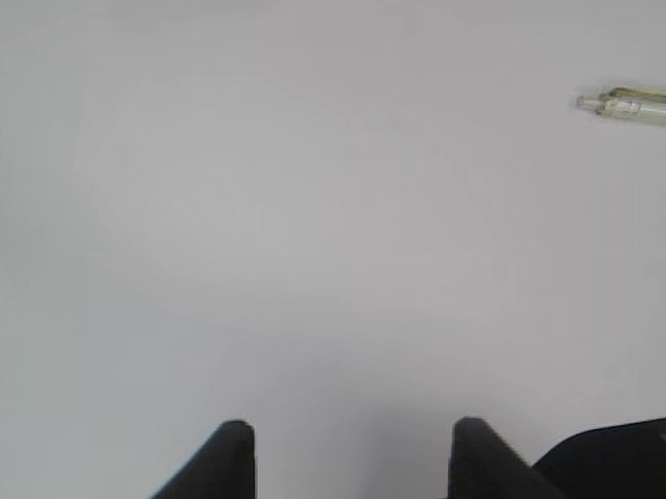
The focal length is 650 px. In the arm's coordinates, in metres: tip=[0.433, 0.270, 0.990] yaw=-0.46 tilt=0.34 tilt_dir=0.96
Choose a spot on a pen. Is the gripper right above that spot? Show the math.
Pen: at (629, 104)
Going straight down, the gripper lands at: (327, 340)
Gap right in the image ≈ 0.156 m
Gap up in the image ≈ 0.124 m
Image right, in the arm's axes = (cos(yaw), sin(yaw)) = (cos(-0.46), sin(-0.46)) = (0.896, -0.444)
Image up, in the arm's axes = (-sin(yaw), cos(yaw)) = (0.444, 0.896)
Move = gap right · image right + gap up · image up = 0.156 · (0.896, -0.444) + 0.124 · (0.444, 0.896) = (0.195, 0.042) m
New position = tip + move = (0.433, 0.270) + (0.195, 0.042) = (0.628, 0.312) m
Length of the move = √(0.195² + 0.042²) = 0.199 m
Lined up (within 0.02 m)? 0.199 ≥ 0.02, so no
